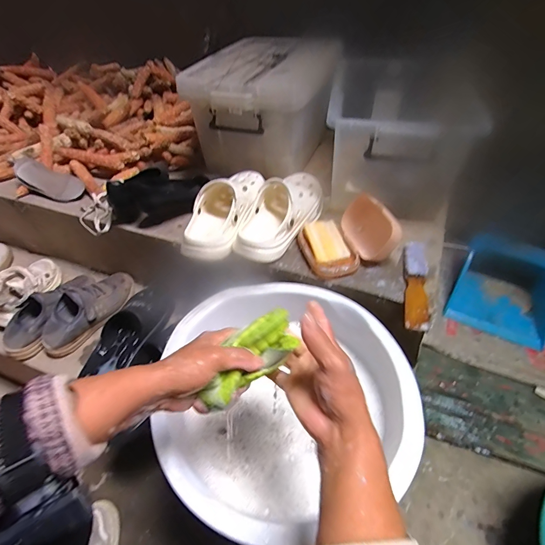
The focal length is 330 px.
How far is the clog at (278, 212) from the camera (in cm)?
70.0
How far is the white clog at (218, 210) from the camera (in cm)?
70.6
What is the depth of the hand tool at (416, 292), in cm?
59.9
